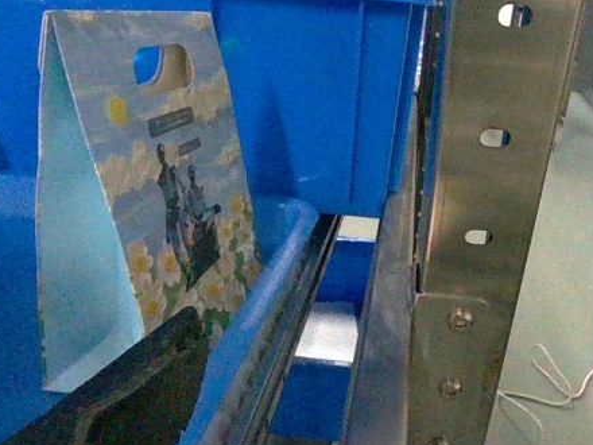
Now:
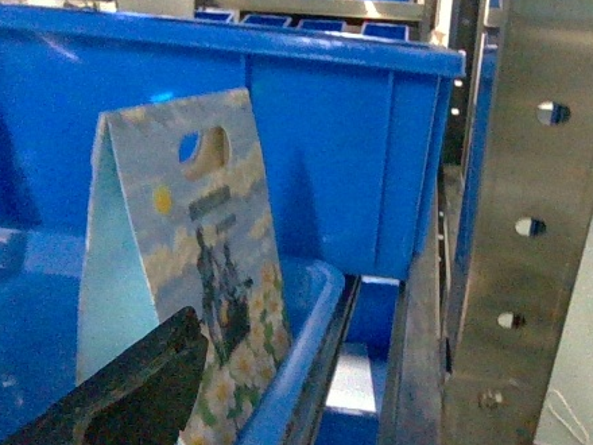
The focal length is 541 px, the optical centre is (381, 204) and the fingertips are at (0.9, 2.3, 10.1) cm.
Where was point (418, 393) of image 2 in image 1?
[387, 318]
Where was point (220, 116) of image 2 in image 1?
[180, 35]
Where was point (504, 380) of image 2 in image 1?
[474, 299]
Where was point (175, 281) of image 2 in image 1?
[135, 194]
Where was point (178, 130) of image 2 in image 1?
[133, 41]
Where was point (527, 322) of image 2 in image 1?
[494, 240]
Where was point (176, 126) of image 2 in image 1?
[130, 37]
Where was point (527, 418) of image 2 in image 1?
[497, 337]
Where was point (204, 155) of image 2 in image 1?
[165, 77]
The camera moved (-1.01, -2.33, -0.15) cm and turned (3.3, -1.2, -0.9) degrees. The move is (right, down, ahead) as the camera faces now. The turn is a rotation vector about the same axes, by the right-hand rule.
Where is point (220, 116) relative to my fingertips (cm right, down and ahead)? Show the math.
In image 1: (180, 35)
Lens distortion: small
Without the rotation = (180, 35) rotated by (-3.3, 1.2, 0.9) degrees = (198, 67)
Shift in y = 67 - 116 = -49 px
Pixels from centre = 67 - 204 = -137 px
Depth = (focal length · move down - pixels from centre · move ahead) / shift = (541 · (-2.33) - (-137) · (-0.15)) / (-49) = (-1260.53 - 20.55) / (-49) = -1281.08 / (-49) = 26.1 cm
Right of the camera = (x - centre x) · depth / focal length = (220 - 381) · 26.1 / 541 = -7.8 cm
Down from the camera = (y - centre y) · depth / focal length = (116 - 204) · 26.1 / 541 = -4.2 cm
Offset = (right, down, depth) - fingertips = (-7.8, -4.2, 26.1) - (0.9, 2.3, 10.1) = (-8.7, -6.5, 16.0) cm
Between the fingers? no
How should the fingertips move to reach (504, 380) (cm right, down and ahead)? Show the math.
In image 1: (474, 299)
Lens distortion: small
Without the rotation = (474, 299) rotated by (-3.3, 1.2, 0.9) degrees = (485, 333)
Shift in y = 333 - 380 = -47 px
Pixels from centre = 333 - 204 = 129 px
Depth = (focal length · move down - pixels from centre · move ahead) / shift = (541 · (-2.33) - 129 · (-0.15)) / (-47) = (-1260.53 - (-19.35)) / (-47) = -1241.18 / (-47) = 26.4 cm
Right of the camera = (x - centre x) · depth / focal length = (504 - 381) · 26.4 / 541 = 6.0 cm
Down from the camera = (y - centre y) · depth / focal length = (380 - 204) · 26.4 / 541 = 8.6 cm
Offset = (right, down, depth) - fingertips = (6.0, 8.6, 26.4) - (0.9, 2.3, 10.1) = (5.1, 6.3, 16.3) cm
Between the fingers? no
